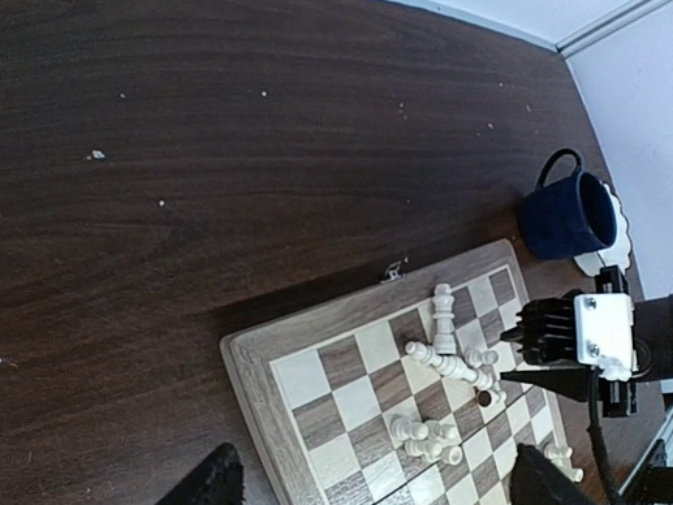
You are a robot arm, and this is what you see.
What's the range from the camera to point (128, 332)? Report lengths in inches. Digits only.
9.6
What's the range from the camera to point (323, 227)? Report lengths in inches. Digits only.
13.1
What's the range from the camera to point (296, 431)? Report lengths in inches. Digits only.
10.1
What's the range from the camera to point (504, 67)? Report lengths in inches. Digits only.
21.1
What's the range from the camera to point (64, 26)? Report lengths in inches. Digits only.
10.0
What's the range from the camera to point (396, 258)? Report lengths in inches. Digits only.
14.2
